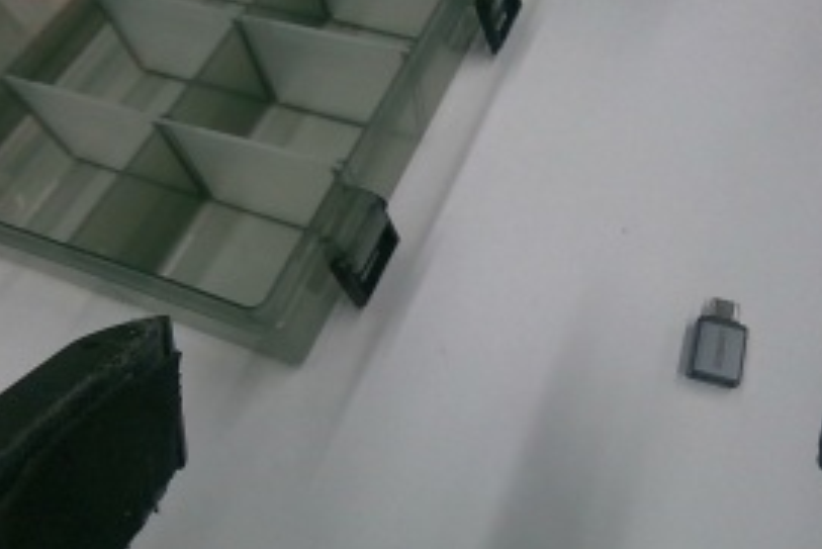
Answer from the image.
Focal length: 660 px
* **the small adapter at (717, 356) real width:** 0.6 in
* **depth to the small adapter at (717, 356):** 7.5 in
